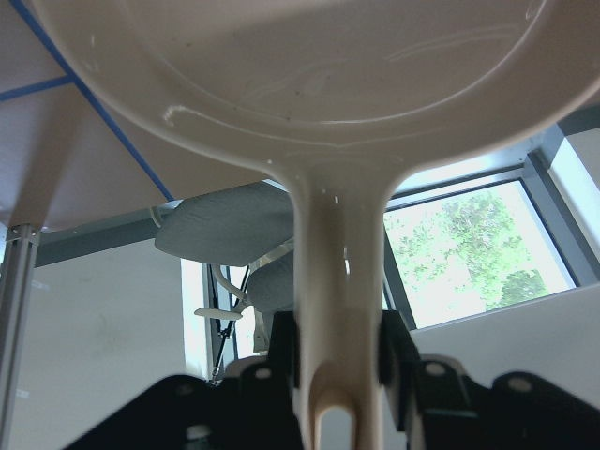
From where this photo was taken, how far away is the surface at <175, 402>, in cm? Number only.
9.7

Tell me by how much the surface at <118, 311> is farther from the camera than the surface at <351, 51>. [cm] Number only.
177.4

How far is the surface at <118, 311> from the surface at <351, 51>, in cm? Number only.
203.0

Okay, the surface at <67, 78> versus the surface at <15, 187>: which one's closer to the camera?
surface at <67, 78>

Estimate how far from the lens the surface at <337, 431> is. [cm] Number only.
24.0

